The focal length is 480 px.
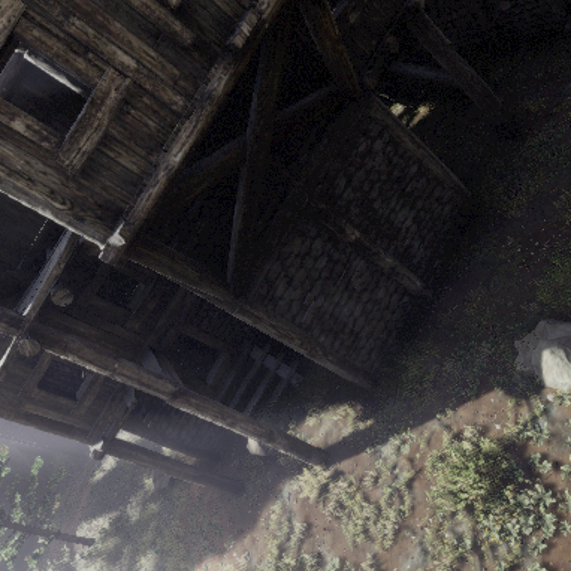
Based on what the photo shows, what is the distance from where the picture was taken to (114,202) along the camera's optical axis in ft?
21.6

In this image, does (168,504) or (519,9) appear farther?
(168,504)

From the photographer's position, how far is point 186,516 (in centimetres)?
1559

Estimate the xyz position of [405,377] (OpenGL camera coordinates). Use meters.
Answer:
(2.81, -2.14, -10.68)

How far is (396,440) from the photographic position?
33.4 ft

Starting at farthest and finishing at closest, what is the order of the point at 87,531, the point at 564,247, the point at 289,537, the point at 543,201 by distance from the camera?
the point at 87,531, the point at 289,537, the point at 543,201, the point at 564,247

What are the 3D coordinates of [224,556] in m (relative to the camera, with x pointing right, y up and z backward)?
(-1.60, -7.37, -12.74)

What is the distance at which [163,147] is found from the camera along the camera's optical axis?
6630mm

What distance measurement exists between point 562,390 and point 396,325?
14.6 feet

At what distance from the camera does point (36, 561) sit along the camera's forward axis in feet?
60.5

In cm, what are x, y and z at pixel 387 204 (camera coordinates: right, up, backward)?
(232, 179, -1062)

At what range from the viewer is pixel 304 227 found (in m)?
10.0

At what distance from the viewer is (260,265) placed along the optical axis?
973cm

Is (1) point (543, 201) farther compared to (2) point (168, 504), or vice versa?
(2) point (168, 504)

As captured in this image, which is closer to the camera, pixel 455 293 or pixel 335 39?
pixel 335 39

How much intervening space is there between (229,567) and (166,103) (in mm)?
11203

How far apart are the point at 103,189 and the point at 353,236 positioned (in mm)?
5365

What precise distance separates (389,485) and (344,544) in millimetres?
1667

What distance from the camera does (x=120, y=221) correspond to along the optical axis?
650cm

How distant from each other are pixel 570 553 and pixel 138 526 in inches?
615

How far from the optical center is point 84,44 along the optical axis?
6.11 metres

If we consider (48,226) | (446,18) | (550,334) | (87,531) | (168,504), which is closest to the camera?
(550,334)

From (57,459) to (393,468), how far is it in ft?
83.6
